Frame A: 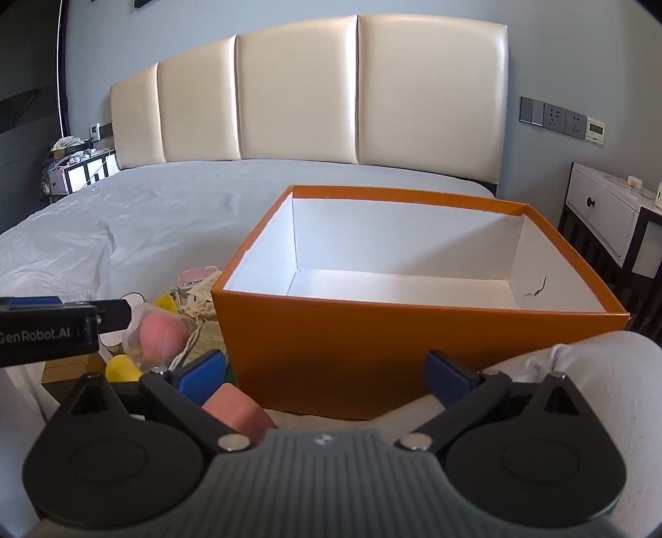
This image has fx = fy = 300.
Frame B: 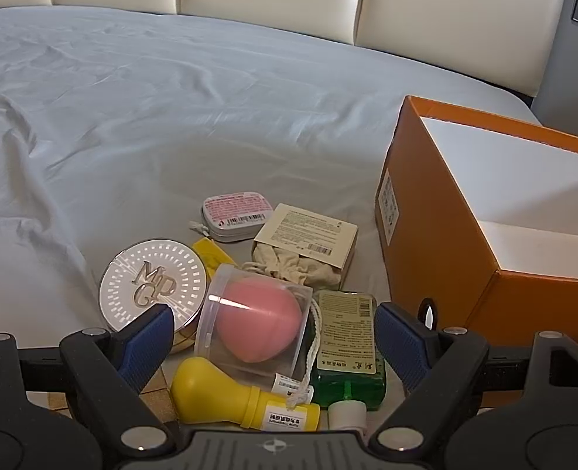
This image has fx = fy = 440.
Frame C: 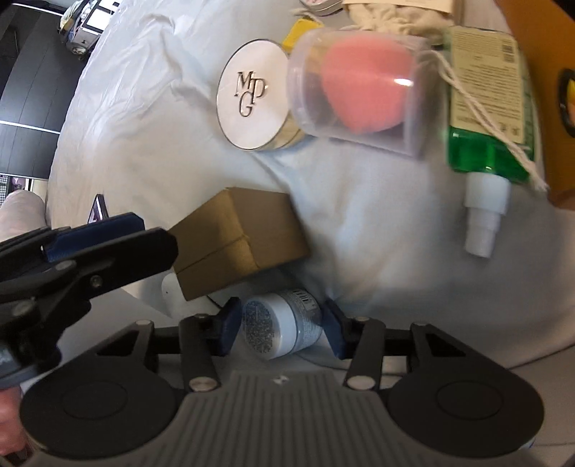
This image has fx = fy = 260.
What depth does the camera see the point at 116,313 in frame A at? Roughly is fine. 6 inches
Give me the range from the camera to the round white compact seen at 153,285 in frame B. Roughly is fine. 10 inches
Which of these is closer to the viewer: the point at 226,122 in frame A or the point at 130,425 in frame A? the point at 130,425 in frame A
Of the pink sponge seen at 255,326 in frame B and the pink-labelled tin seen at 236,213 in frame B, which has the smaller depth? the pink sponge
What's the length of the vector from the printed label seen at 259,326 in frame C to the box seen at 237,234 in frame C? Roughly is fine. 2 inches
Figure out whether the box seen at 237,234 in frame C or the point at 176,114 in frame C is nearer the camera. the box seen at 237,234 in frame C
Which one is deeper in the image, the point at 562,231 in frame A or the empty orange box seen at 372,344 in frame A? the point at 562,231 in frame A
